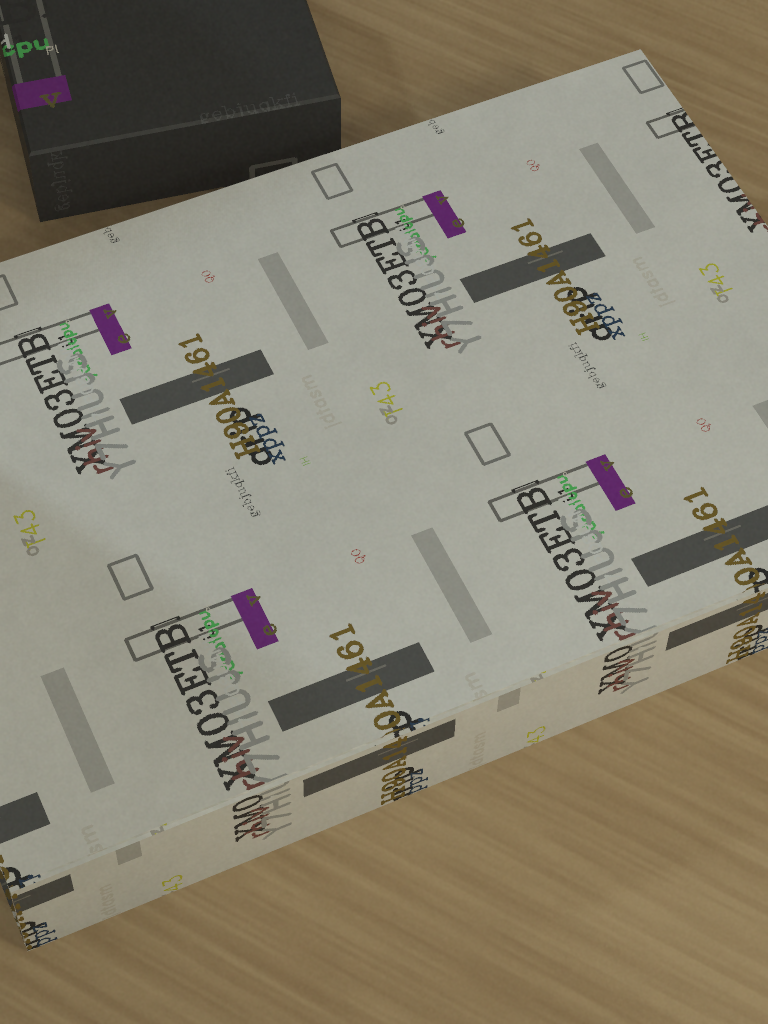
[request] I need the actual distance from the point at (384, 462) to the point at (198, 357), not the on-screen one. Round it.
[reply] Estimated: 5 cm.
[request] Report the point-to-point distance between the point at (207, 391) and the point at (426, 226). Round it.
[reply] Around 7 cm, point to point.
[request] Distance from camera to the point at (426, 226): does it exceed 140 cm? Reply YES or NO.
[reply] NO
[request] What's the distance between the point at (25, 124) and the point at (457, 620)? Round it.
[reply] 19 cm or so.
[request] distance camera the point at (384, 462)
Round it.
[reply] I'd say 55 cm.
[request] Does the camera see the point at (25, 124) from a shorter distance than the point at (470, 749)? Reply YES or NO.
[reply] NO
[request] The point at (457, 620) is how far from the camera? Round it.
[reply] Roughly 52 cm from the viewpoint.
